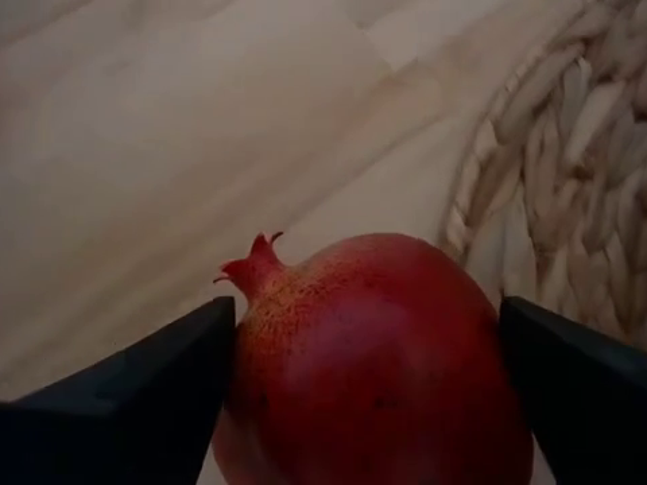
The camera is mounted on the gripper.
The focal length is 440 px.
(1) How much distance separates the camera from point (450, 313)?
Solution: approximately 9.0cm
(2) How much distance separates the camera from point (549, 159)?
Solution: approximately 14.7cm
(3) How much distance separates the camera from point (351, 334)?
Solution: approximately 8.3cm
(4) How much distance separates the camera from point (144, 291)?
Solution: approximately 13.8cm
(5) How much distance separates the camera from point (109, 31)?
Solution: approximately 14.6cm
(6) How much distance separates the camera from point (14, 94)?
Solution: approximately 14.2cm
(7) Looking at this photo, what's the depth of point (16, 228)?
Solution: approximately 13.7cm
